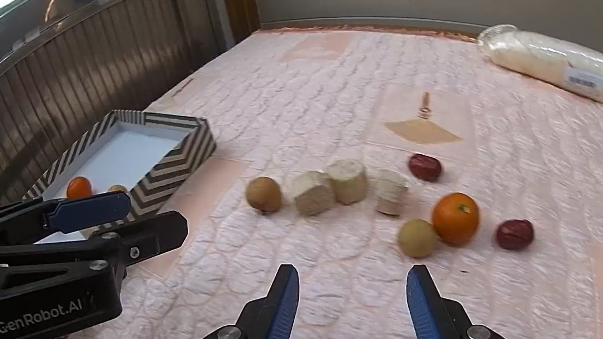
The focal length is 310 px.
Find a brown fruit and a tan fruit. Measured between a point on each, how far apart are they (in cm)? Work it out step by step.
Brown fruit: at (515, 234), depth ~ 18.3 cm
Tan fruit: at (264, 197), depth ~ 22.3 cm
Offset across the image ~ 17.2 cm
Depth offset = 22.3 - 18.3 = 4.0 cm
Total distance = sqrt(offset across the image**2 + depth offset**2) = sqrt(17.2**2 + 4.0**2) = 17.7 cm
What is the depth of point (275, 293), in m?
0.10
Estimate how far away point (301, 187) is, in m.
0.21
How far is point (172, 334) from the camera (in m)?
0.17
